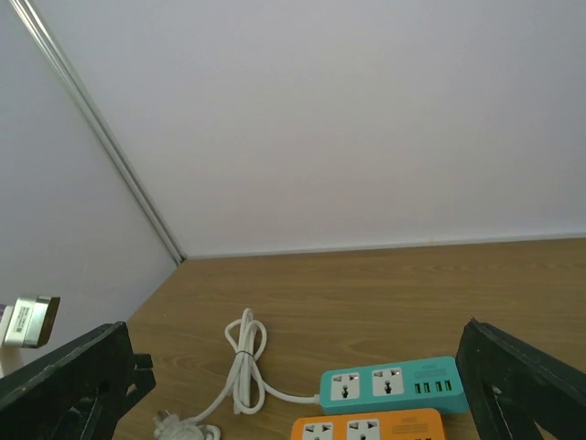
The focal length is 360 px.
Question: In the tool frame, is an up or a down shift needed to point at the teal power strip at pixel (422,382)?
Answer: Down

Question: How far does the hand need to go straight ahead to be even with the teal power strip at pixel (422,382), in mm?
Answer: Approx. 197 mm

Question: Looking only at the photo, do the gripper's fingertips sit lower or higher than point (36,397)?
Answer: Higher

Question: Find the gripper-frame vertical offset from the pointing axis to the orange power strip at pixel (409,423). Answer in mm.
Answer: 264 mm down

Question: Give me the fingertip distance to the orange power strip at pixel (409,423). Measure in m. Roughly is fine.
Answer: Approx. 0.33 m

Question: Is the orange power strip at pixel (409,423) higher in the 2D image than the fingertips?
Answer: No

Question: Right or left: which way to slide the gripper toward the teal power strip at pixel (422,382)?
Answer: Right

